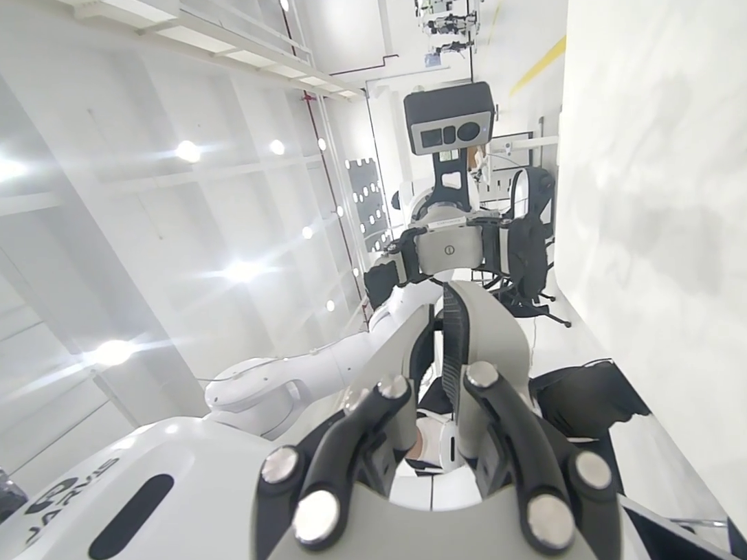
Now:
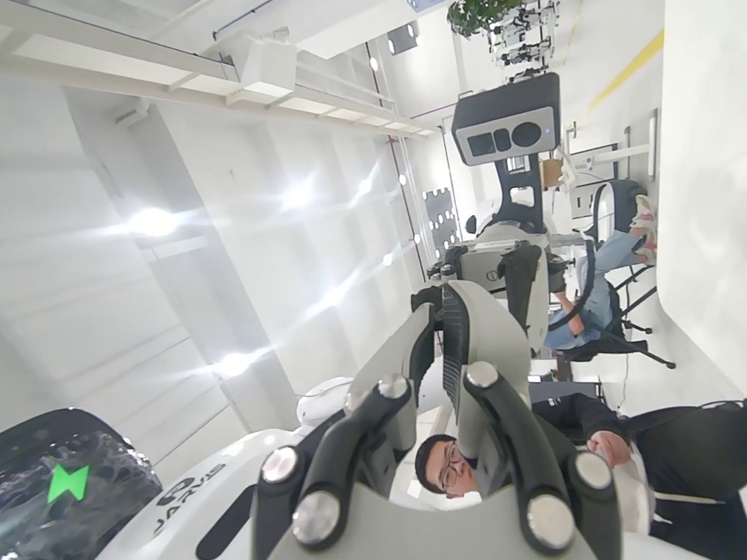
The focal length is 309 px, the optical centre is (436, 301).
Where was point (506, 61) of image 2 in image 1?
[433, 29]
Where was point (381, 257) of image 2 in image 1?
[299, 229]
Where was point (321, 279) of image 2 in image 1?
[226, 252]
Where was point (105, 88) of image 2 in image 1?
out of view
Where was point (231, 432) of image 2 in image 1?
[114, 429]
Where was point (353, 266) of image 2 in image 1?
[266, 238]
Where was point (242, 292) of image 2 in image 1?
[117, 265]
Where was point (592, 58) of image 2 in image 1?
[513, 43]
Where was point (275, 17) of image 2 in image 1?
out of view
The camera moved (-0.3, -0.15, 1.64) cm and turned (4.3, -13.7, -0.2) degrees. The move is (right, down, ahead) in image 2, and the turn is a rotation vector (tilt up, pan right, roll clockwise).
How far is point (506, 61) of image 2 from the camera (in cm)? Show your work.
In image 1: (433, 29)
Lens distortion: small
With the camera's turn undone = (433, 29) rotated by (-4.3, 13.7, 0.2) degrees = (507, 61)
Disparity in x = 507 - 506 = 1 px, too small to triangulate
Depth ≈ 566.6 cm
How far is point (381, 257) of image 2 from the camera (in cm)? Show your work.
In image 1: (299, 229)
Lens distortion: small
With the camera's turn undone = (299, 229) rotated by (-4.3, 13.7, 0.2) degrees = (382, 257)
Disparity in x = 382 - 381 = 1 px, too small to triangulate
Depth ≈ 649.0 cm
